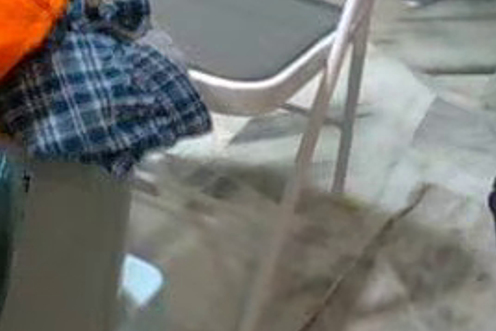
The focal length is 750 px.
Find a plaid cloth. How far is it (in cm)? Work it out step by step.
Position in the image: (95, 97)
Endpoints: (54, 28), (131, 169)
Span in the image = sqrt((131 - 54)**2 + (169 - 28)**2) = 161 px
Physical span ~ 10.6 cm
Depth = focal length * physical span / span in the image = 750 * 10.6 / 161 = 49.4 cm
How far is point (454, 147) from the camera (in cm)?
156.2
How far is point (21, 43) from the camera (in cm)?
44.1
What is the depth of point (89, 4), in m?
0.616
